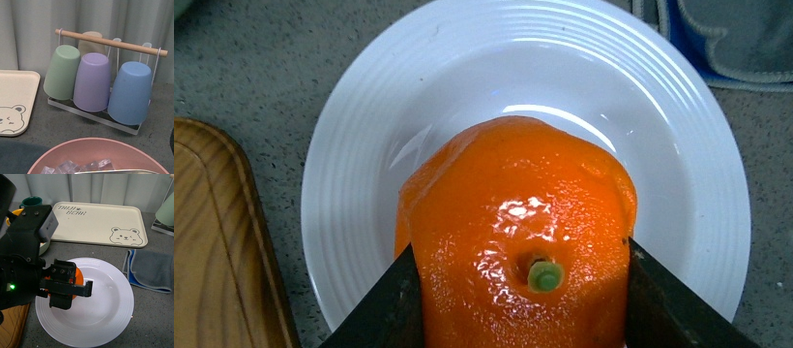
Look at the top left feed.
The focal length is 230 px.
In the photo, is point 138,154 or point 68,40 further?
point 68,40

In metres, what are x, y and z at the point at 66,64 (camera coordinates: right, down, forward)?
(-0.043, -0.045, 0.462)

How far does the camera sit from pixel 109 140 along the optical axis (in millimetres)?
353

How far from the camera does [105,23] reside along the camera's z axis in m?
0.613

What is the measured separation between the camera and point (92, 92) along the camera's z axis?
45.6 cm

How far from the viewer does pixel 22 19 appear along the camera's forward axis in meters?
0.600

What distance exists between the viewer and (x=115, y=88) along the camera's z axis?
444mm

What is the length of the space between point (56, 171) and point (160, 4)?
481mm

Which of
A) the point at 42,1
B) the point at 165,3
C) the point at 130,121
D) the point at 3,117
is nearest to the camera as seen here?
the point at 130,121

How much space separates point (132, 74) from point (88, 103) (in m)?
0.113

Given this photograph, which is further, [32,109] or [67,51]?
[32,109]

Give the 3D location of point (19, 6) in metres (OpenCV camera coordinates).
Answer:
(-0.178, -0.214, 0.581)

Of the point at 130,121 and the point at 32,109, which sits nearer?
the point at 130,121

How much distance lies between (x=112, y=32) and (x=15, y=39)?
10.76 inches

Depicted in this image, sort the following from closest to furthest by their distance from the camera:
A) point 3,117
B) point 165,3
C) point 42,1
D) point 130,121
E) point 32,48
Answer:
1. point 130,121
2. point 3,117
3. point 42,1
4. point 165,3
5. point 32,48

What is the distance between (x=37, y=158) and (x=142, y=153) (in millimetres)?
185

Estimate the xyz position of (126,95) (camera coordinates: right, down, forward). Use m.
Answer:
(0.069, 0.015, 0.428)

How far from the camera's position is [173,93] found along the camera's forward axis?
26.64 inches

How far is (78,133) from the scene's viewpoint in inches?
19.75

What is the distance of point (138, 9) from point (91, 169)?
0.463m

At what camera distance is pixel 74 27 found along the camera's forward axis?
629 mm

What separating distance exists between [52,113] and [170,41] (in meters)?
0.408

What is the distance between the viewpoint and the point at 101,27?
623 mm
